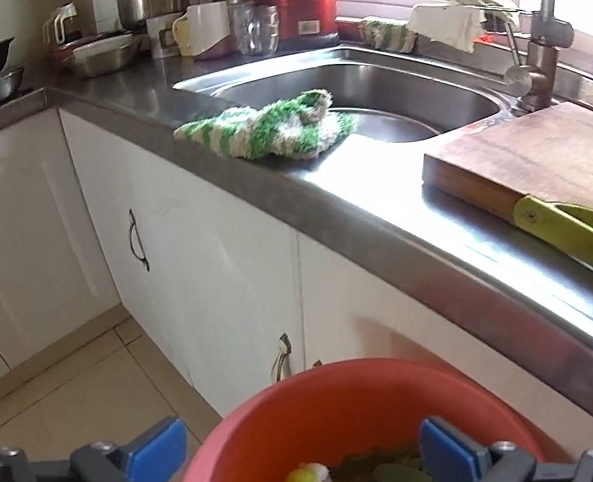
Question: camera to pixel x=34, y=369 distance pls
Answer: Roughly 1.012 m.

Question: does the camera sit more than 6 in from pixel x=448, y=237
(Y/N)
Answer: Y

